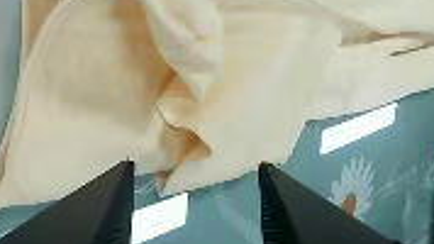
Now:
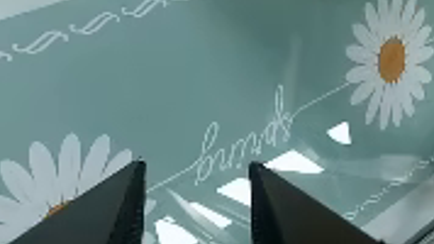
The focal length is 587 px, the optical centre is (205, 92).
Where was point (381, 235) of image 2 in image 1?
out of view
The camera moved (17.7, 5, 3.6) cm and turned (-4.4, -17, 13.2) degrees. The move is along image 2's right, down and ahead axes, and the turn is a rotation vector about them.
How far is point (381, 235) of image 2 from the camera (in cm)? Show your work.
In image 1: out of view, so can't triangulate
Depth by eye ≈ 52.7 cm
